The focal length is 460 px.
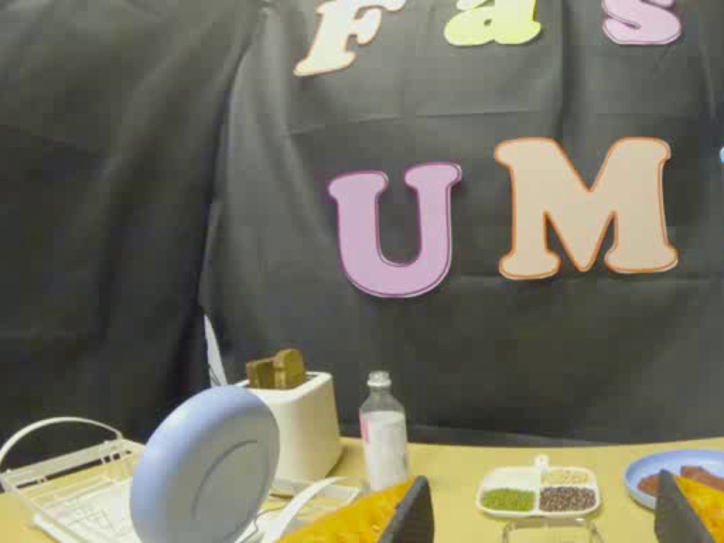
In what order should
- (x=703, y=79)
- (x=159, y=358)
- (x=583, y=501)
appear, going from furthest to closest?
(x=159, y=358), (x=703, y=79), (x=583, y=501)

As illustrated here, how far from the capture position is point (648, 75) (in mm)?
780

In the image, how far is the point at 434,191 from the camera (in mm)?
967

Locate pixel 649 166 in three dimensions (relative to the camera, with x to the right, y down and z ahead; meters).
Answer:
(0.545, -0.255, 0.765)

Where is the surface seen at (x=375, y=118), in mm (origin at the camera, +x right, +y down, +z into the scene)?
(6, -406, 1044)

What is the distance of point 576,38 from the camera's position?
2.828 feet

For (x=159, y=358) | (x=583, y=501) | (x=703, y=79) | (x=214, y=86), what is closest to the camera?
(x=583, y=501)

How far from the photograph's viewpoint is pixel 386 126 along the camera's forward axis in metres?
1.028

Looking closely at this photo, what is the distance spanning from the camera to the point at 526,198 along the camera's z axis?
876mm

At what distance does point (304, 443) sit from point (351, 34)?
1.114 metres

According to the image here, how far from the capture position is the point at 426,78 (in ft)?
3.296

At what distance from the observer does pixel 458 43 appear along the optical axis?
38.72 inches

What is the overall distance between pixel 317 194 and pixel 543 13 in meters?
0.728

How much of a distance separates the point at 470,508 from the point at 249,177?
982 mm

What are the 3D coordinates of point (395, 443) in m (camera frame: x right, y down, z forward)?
(0.029, 0.250, 0.564)

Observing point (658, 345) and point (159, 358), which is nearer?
point (658, 345)

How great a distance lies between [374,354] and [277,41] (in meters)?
1.026

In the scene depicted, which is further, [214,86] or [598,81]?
[214,86]

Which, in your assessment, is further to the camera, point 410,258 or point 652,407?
point 410,258

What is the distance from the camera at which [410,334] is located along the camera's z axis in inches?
38.41

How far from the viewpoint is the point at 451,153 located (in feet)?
3.133

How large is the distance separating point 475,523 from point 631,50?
1.082 metres

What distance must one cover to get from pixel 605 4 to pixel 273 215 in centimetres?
98.3
